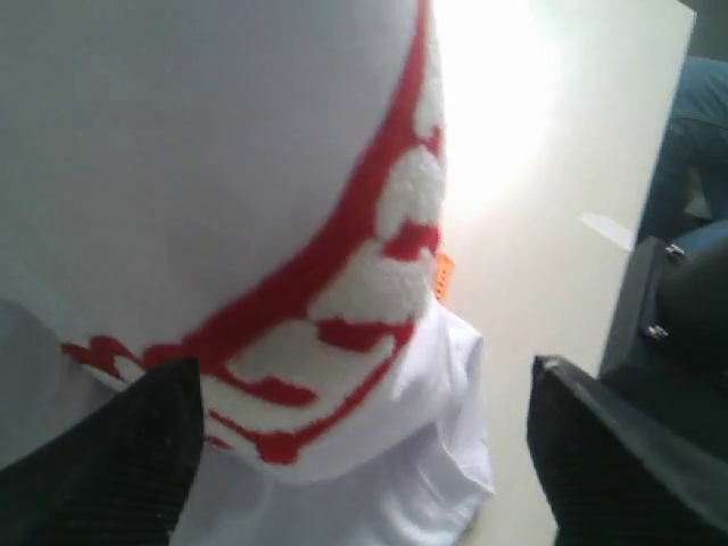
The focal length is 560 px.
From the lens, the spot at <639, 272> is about 373 mm away.
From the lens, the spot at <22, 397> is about 247 mm away.
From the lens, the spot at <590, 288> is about 378 mm away.
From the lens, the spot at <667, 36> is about 584 mm away.
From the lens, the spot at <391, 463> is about 280 mm away.
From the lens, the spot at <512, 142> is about 430 mm away.
